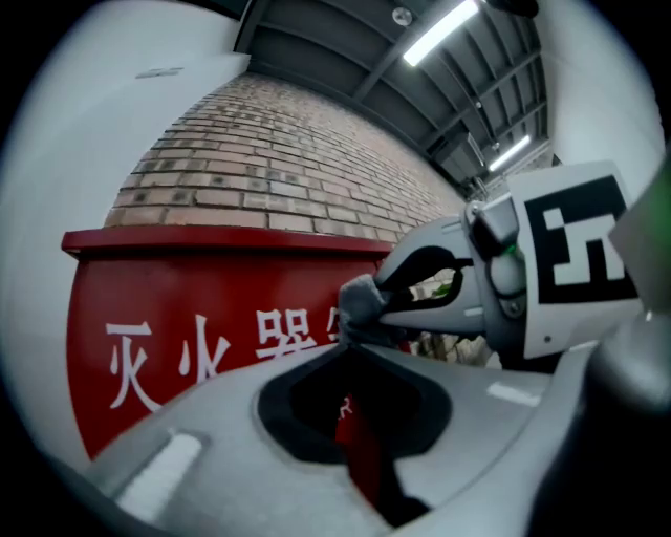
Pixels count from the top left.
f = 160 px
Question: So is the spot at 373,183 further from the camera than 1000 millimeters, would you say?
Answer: No

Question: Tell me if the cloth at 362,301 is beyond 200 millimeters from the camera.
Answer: No

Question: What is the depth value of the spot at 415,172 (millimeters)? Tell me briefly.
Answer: It's 1357 millimeters away.

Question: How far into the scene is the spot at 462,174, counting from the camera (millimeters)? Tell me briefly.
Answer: Roughly 2496 millimeters.

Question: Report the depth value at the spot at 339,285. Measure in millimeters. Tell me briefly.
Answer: The spot at 339,285 sits about 156 millimeters away.

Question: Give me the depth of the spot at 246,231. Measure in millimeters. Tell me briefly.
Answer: Depth: 117 millimeters.

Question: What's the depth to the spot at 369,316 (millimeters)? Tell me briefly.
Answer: Somewhere near 129 millimeters.

